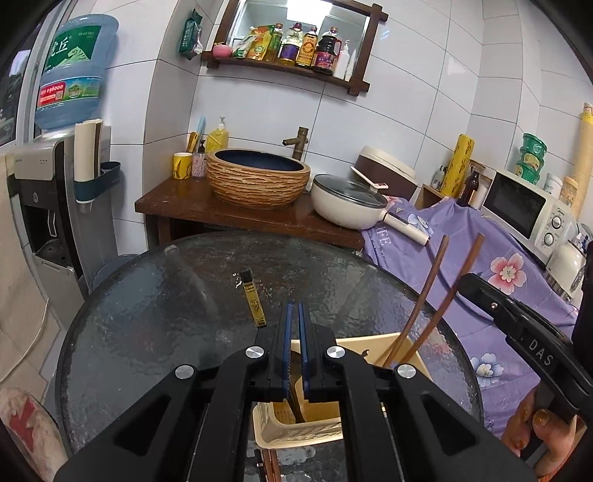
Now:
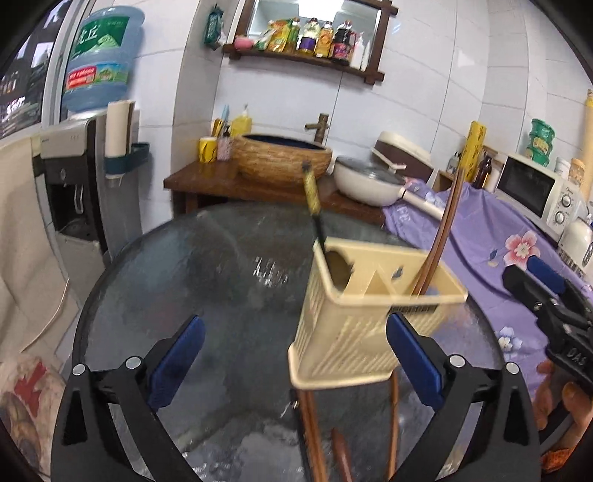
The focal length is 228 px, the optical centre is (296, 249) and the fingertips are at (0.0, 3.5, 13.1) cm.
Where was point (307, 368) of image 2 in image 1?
[268, 434]
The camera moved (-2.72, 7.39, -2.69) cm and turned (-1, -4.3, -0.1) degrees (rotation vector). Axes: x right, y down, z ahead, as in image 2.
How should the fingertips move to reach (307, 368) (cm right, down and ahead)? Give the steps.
In image 1: (268, 434)
Lens distortion: too large to triangulate
Depth ≈ 20.1 cm
Right of the camera ≈ 1.1 cm
Down from the camera ≈ 11.6 cm
From the fingertips = (right, down, depth) - fingertips = (1.1, 11.6, 20.1) - (0.0, 3.5, 13.1) = (1.1, 8.1, 7.0) cm
Between the fingers? no
